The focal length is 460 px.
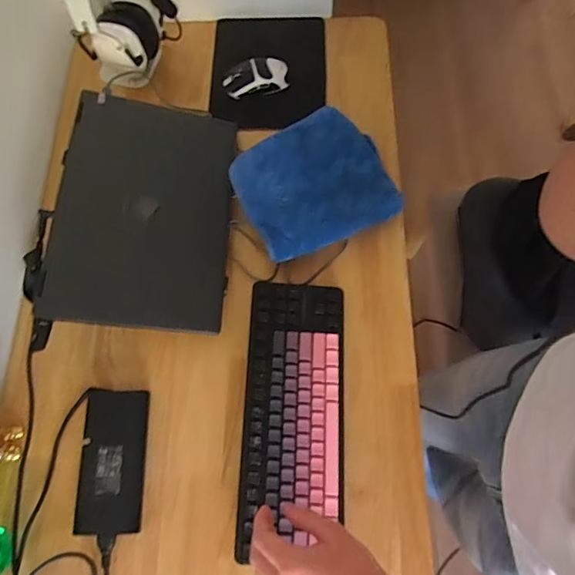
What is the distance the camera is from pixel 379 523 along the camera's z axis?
1.926 feet

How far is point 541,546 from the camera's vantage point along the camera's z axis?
398mm

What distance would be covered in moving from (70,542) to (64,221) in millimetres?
429

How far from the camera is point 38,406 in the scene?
66.1cm

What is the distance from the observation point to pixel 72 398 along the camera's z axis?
66.3 centimetres

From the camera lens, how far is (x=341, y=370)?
64.0 centimetres

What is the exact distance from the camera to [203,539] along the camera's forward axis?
1.964ft

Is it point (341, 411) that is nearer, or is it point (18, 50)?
point (341, 411)

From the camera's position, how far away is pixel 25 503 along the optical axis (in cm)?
61.9

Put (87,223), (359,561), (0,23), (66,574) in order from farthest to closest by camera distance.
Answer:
(0,23)
(87,223)
(66,574)
(359,561)

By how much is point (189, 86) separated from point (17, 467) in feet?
2.161

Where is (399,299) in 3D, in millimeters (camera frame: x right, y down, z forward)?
(174, 19, 711)

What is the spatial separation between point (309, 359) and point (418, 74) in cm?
158.5

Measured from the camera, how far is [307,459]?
0.594m

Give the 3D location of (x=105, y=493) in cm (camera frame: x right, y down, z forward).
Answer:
(-23.8, 26.9, 59.9)

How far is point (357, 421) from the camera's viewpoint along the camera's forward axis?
626 millimetres

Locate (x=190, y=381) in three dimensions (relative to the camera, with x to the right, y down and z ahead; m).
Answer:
(-0.139, 0.136, 0.662)

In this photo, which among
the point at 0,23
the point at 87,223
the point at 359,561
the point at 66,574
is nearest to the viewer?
the point at 359,561

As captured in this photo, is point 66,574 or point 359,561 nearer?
point 359,561

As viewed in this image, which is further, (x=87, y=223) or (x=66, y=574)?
(x=87, y=223)

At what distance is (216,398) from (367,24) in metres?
0.744

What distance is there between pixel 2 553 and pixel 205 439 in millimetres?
284

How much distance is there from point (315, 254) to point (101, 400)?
14.53 inches
